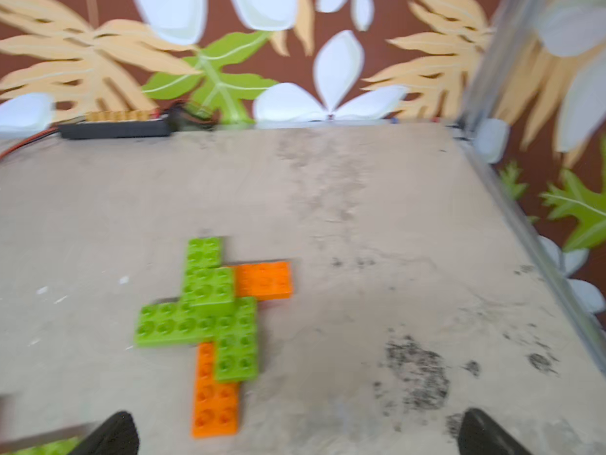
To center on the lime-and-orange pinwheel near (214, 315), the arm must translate left.
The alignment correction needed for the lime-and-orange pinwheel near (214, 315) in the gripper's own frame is 67 mm left and 82 mm down.
